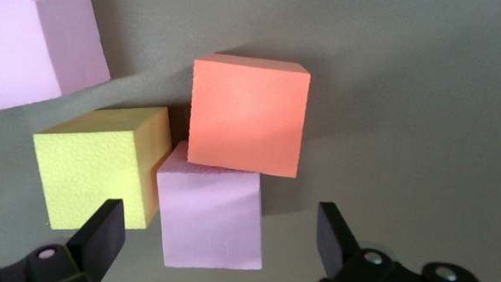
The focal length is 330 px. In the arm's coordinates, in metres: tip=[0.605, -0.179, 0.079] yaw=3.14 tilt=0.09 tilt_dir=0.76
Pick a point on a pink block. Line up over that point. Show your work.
Pink block: at (210, 205)
Where the gripper would land: (227, 195)
Offset right in the image ≈ -0.010 m
Offset up in the image ≈ -0.006 m
Image right, in the arm's axes = (cos(yaw), sin(yaw)) = (cos(3.14), sin(3.14)) = (-1.000, 0.002)
Image up, in the arm's axes = (-sin(yaw), cos(yaw)) = (-0.002, -1.000)
Move = offset right × image right + offset up × image up = -0.010 × (-1.000, 0.002) + (-0.006) × (-0.002, -1.000) = (0.010, 0.006) m
Target = tip + move = (0.605, -0.179) + (0.010, 0.006) = (0.615, -0.173) m
Distance to move = √(0.010² + 0.006²) = 0.012 m
Lined up before the move (within 0.02 m)? 0.012 < 0.02, so yes
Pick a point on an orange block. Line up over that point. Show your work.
Orange block: at (248, 114)
Where the gripper would land: (227, 195)
Offset right in the image ≈ 0.013 m
Offset up in the image ≈ 0.048 m
Image right, in the arm's axes = (cos(yaw), sin(yaw)) = (cos(3.14), sin(3.14)) = (-1.000, 0.002)
Image up, in the arm's axes = (-sin(yaw), cos(yaw)) = (-0.002, -1.000)
Move = offset right × image right + offset up × image up = 0.013 × (-1.000, 0.002) + 0.048 × (-0.002, -1.000) = (-0.013, -0.048) m
Target = tip + move = (0.605, -0.179) + (-0.013, -0.048) = (0.592, -0.227) m
Distance to move = √((-0.013)² + (-0.048)²) = 0.050 m
Lined up before the move (within 0.02 m)? 0.050 ≥ 0.02, so no
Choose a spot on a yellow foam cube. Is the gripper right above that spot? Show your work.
Yellow foam cube: at (102, 155)
Where the gripper would land: (227, 195)
Offset right in the image ≈ -0.070 m
Offset up in the image ≈ 0.026 m
Image right, in the arm's axes = (cos(yaw), sin(yaw)) = (cos(3.14), sin(3.14)) = (-1.000, 0.002)
Image up, in the arm's axes = (-sin(yaw), cos(yaw)) = (-0.002, -1.000)
Move = offset right × image right + offset up × image up = -0.070 × (-1.000, 0.002) + 0.026 × (-0.002, -1.000) = (0.070, -0.026) m
Target = tip + move = (0.605, -0.179) + (0.070, -0.026) = (0.675, -0.205) m
Distance to move = √(0.070² + (-0.026)²) = 0.075 m
Lined up (within 0.02 m)? 0.075 ≥ 0.02, so no
